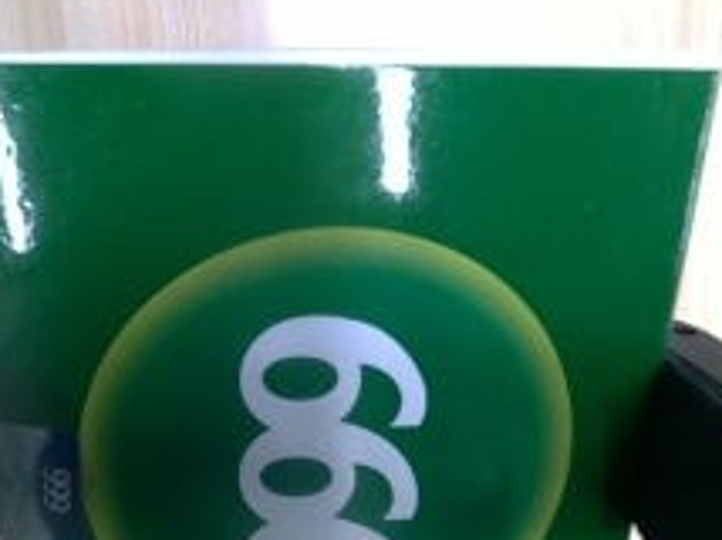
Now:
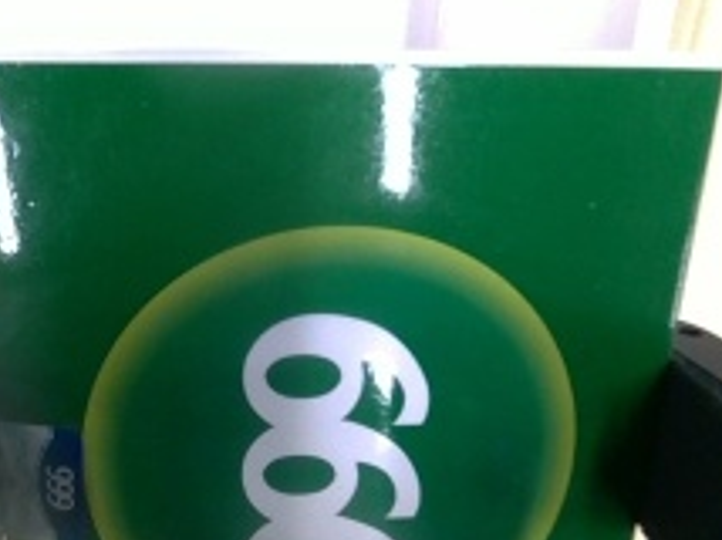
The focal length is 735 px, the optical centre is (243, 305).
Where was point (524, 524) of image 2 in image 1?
moved
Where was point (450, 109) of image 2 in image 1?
moved
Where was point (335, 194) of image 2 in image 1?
moved
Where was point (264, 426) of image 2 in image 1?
moved
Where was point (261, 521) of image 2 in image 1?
moved
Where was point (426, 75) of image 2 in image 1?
moved
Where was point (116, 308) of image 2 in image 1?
moved
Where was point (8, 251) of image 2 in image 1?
moved
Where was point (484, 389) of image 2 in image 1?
moved
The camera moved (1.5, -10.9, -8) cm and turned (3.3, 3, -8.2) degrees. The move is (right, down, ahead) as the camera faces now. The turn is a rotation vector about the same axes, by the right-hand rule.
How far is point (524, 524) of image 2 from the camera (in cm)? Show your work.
In image 1: it moved, so can't triangulate
Depth ~ 8.3 cm
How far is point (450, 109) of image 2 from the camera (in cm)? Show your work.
In image 1: it moved, so can't triangulate
Depth ~ 7.0 cm
